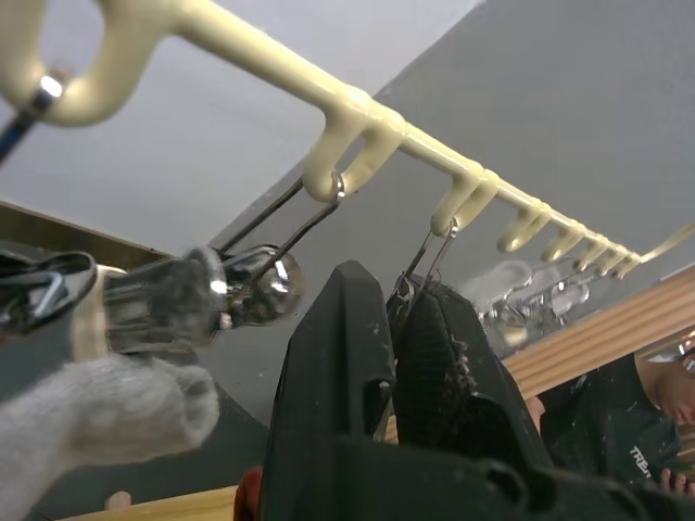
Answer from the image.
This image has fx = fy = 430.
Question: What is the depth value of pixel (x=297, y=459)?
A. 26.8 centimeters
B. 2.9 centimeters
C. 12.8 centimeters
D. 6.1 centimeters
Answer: D.

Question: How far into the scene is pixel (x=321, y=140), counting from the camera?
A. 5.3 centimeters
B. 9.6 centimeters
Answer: B.

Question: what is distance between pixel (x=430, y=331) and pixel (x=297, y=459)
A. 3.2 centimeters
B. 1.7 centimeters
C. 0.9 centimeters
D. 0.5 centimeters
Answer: A.

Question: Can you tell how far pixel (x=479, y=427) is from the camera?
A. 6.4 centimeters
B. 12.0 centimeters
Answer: A.

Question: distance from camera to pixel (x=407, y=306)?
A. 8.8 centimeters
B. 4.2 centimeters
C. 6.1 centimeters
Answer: A.

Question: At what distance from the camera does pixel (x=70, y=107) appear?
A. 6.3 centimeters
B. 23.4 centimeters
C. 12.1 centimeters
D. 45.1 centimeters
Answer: A.

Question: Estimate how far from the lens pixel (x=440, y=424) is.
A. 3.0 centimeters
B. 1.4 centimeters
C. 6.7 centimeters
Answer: C.

